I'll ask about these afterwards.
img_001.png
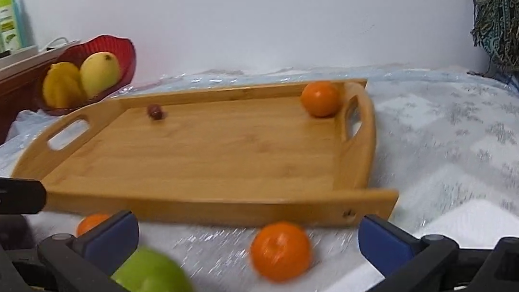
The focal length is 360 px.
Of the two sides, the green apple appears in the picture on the left.
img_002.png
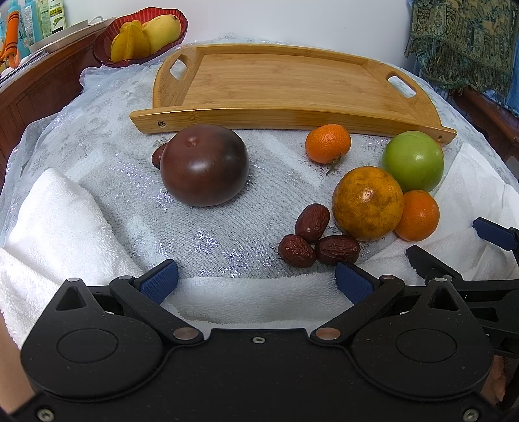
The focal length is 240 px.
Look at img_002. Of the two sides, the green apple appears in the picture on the right.
